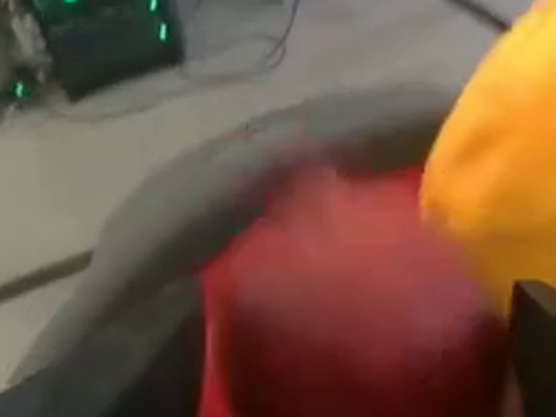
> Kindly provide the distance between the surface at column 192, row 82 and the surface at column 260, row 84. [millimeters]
Roughly 299 millimeters
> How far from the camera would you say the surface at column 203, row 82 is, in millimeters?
Roughly 2733 millimeters
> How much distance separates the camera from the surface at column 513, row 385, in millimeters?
Roughly 108 millimeters
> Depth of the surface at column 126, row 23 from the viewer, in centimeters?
Roughly 284.8 centimeters
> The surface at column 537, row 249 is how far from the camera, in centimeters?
Roughly 12.4 centimeters
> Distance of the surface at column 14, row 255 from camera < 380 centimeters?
Yes
